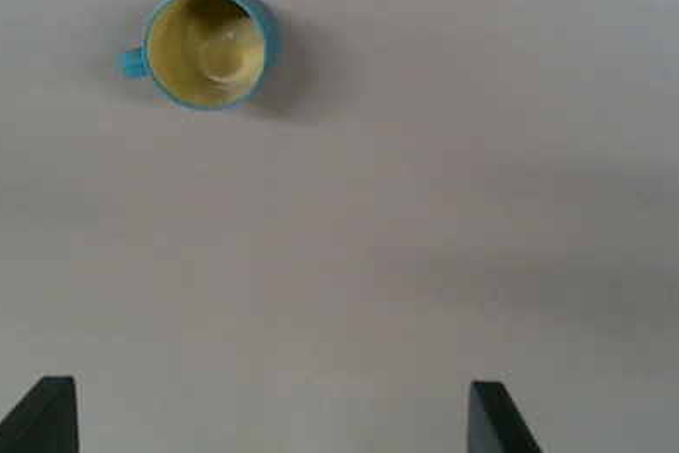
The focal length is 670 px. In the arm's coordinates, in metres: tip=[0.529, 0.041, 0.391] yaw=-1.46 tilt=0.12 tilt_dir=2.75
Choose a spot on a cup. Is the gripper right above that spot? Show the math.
Cup: at (209, 38)
Spot straight below the gripper: (333, 119)
Error right in the image ≈ -0.097 m
Error up in the image ≈ 0.065 m
Image right, in the arm's axes = (cos(yaw), sin(yaw)) = (cos(-1.46), sin(-1.46)) = (0.111, -0.994)
Image up, in the arm's axes = (-sin(yaw), cos(yaw)) = (0.994, 0.111)
Move = error right · image right + error up · image up = -0.097 · (0.111, -0.994) + 0.065 · (0.994, 0.111) = (0.054, 0.104) m
New position = tip + move = (0.529, 0.041) + (0.054, 0.104) = (0.583, 0.145) m
Length of the move = √(0.054² + 0.104²) = 0.117 m
Lined up (within 0.02 m)? 0.117 ≥ 0.02, so no
